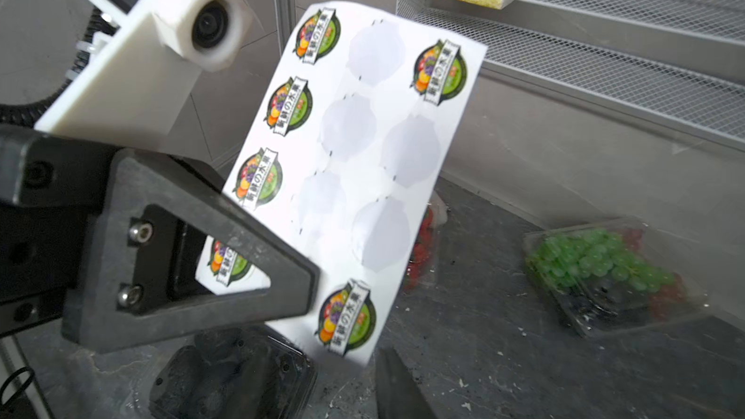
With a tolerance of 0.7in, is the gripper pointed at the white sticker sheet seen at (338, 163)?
no

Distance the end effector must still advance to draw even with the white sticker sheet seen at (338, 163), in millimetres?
About 47mm, forward only.

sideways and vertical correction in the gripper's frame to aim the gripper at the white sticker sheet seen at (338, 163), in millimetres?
You'd move 2mm to the right and 40mm up.

